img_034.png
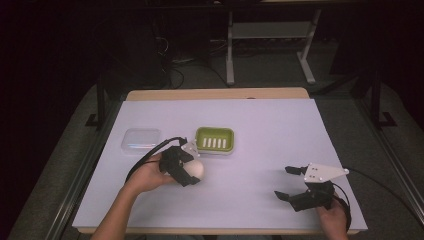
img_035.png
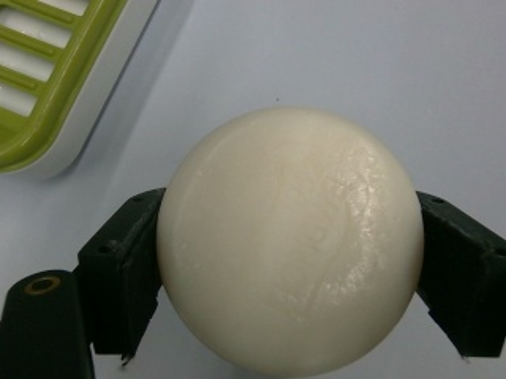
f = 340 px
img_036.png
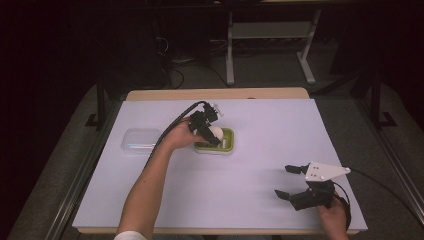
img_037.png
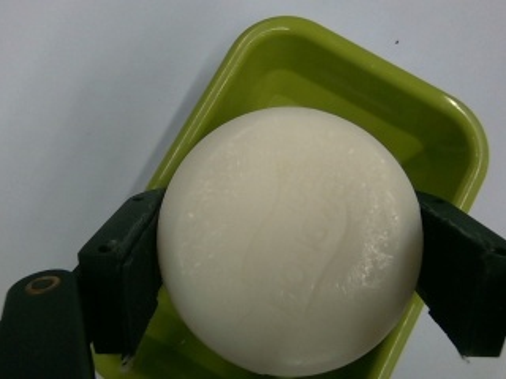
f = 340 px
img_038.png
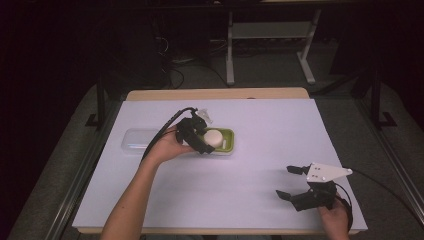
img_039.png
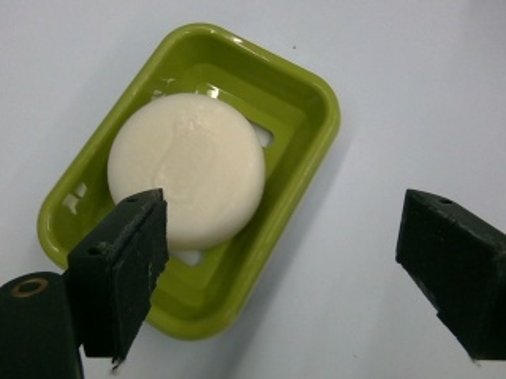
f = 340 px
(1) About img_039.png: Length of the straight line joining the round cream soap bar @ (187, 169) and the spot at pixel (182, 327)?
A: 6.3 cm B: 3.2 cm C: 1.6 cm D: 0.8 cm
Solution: A
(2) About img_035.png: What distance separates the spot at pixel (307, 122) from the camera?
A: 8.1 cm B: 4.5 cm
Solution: A
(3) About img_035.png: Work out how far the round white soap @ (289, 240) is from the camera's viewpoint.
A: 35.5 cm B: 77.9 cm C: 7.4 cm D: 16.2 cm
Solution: C
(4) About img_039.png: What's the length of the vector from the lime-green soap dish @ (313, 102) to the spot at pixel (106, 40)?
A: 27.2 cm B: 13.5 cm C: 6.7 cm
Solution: B
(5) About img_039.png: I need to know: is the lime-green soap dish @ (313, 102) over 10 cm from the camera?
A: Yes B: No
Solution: A
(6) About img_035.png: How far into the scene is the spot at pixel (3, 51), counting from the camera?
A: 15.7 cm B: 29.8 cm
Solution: A
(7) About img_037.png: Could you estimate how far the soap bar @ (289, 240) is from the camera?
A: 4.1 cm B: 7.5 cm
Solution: B
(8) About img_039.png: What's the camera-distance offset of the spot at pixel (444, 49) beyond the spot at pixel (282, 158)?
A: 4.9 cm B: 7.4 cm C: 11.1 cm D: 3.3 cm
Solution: D
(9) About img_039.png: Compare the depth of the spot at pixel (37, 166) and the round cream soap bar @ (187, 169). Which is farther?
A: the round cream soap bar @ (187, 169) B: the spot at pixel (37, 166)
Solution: B
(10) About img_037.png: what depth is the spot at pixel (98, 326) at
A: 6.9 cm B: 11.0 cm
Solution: A
